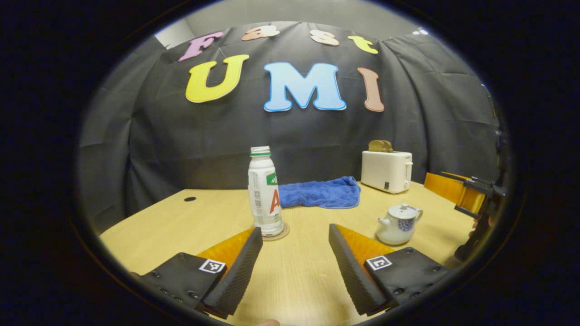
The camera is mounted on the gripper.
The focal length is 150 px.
What distance is point [216, 254] from the camera at? Measure in centimetres. Reply in plain English. -> From the viewpoint of this photo, point [216, 254] is 8.0 cm away.
Tell me the distance from the viewpoint to point [197, 135]. Measure in centimetres. Reply in plain English. -> The z-distance from the camera to point [197, 135] is 55.6 cm.
Point [245, 207] closer than point [408, 118]? Reply YES or NO. -> YES
